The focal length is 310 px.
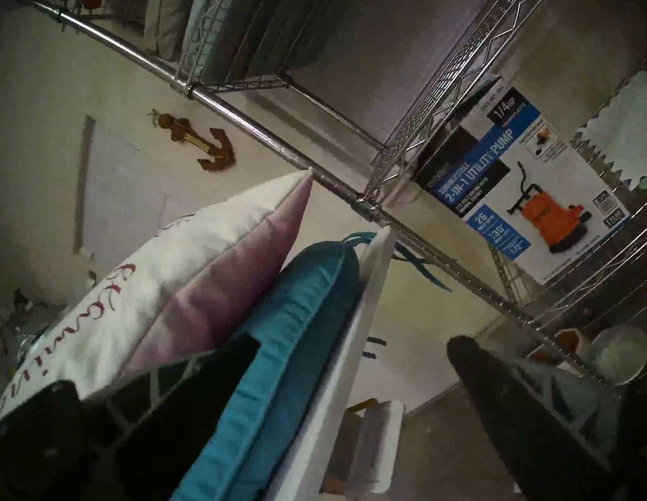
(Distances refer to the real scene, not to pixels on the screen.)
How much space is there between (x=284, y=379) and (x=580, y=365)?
645mm

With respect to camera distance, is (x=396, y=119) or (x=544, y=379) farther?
(x=396, y=119)

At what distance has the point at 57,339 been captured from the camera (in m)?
0.226

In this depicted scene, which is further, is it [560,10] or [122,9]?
[122,9]

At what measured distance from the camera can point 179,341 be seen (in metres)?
0.219

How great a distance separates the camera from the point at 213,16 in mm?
416

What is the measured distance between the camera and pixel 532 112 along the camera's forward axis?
394 millimetres

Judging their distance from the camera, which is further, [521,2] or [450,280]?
[450,280]

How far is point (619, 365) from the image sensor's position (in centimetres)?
62.6

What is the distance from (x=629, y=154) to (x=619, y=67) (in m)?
0.466

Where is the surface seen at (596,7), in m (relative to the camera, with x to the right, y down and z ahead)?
(0.700, -0.656, 0.567)

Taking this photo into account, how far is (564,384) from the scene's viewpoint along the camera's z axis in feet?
0.213

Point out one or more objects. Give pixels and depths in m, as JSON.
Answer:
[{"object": "teal cushion", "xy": [282, 348], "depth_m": 0.251}]

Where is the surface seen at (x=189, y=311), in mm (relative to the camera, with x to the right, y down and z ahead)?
(-103, 46, 232)

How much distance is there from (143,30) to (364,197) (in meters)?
1.061

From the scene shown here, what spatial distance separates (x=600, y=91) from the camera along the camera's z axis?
2.201ft

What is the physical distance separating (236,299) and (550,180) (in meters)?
0.485

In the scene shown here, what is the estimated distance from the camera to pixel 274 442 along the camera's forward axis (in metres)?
0.215
